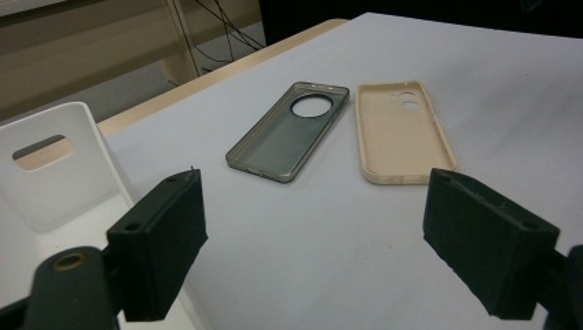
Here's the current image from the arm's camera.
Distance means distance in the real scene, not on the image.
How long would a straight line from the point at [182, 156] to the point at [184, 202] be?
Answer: Around 0.268 meters.
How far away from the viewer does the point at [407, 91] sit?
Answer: Around 0.375 meters.
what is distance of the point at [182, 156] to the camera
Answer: Around 0.335 meters.
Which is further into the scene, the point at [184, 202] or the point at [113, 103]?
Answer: The point at [113, 103].
